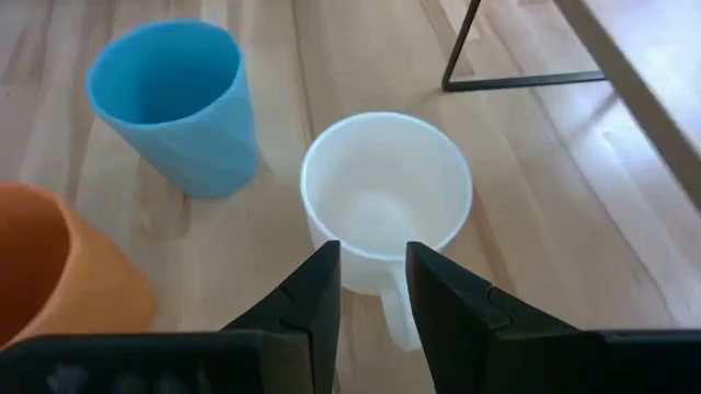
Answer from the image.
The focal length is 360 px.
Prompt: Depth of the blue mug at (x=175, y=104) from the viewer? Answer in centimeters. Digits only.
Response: 25.8

